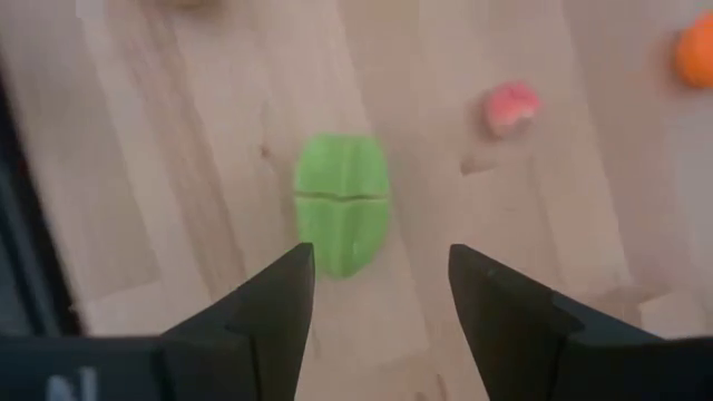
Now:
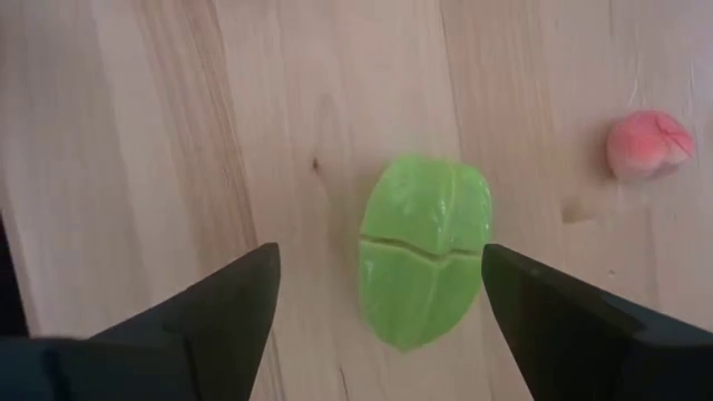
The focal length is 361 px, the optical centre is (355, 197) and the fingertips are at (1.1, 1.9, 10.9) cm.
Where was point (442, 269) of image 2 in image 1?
[352, 208]
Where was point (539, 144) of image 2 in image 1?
[433, 117]
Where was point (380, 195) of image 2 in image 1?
[306, 164]
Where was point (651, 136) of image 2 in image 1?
[507, 101]
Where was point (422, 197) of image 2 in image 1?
[333, 162]
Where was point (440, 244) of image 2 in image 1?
[347, 192]
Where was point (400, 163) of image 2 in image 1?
[316, 140]
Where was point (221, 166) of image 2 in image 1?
[196, 162]
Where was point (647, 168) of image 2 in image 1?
[509, 125]
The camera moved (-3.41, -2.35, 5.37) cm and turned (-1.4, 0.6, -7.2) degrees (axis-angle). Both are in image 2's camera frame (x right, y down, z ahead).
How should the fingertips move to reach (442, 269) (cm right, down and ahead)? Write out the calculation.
In image 1: (352, 208)
Lens distortion: small
With the camera's turn undone = (352, 208) rotated by (1.4, -0.6, 7.2) degrees = (347, 199)
Shift in x = 347 - 442 = -95 px
Pixels from centre = 347 - 355 = -8 px
Depth = (focal length * move right - pixels from centre * move ahead) / shift = (361 * (-3.41) - (-8) * 5.37) / (-95) = (-1231.01 - (-42.96)) / (-95) = -1188.05 / (-95) = 12.5 cm
Right of the camera = (x - centre x) * depth / focal length = (442 - 355) * 12.5 / 361 = 3.0 cm
Down from the camera = (y - centre y) * depth / focal length = (269 - 197) * 12.5 / 361 = 2.5 cm
Offset = (right, down, depth) - fingertips = (3.0, 2.5, 12.5) - (1.1, 1.9, 10.9) = (1.9, 0.6, 1.6) cm
Between the fingers? maybe
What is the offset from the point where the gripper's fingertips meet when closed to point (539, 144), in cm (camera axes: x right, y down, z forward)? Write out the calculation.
In image 1: (433, 117)
Lens distortion: small
With the camera's turn undone = (433, 117) rotated by (1.4, -0.6, 7.2) degrees = (439, 118)
Shift in x = 439 - 539 = -100 px
Pixels from centre = 439 - 355 = 84 px
Depth = (focal length * move right - pixels from centre * move ahead) / shift = (361 * (-3.41) - 84 * 5.37) / (-100) = (-1231.01 - 451.08) / (-100) = -1682.09 / (-100) = 16.8 cm
Right of the camera = (x - centre x) * depth / focal length = (539 - 355) * 16.8 / 361 = 8.6 cm
Down from the camera = (y - centre y) * depth / focal length = (144 - 197) * 16.8 / 361 = -2.5 cm
Offset = (right, down, depth) - fingertips = (8.6, -2.5, 16.8) - (1.1, 1.9, 10.9) = (7.5, -4.4, 5.9) cm
Between the fingers? no
